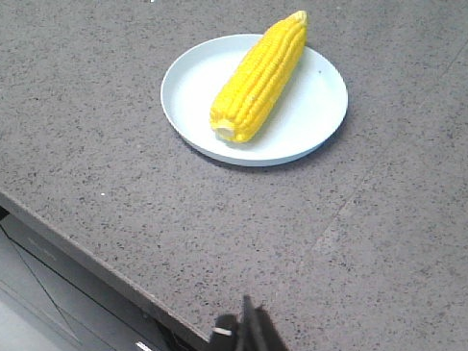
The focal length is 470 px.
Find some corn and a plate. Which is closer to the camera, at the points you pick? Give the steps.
Corn: at (258, 76), depth ≈ 43.7 cm
Plate: at (192, 91), depth ≈ 49.0 cm
Depths: 43.7 < 49.0
Closer to the camera: corn
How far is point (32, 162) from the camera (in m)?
0.436
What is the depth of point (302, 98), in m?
0.492
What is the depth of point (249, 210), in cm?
41.2
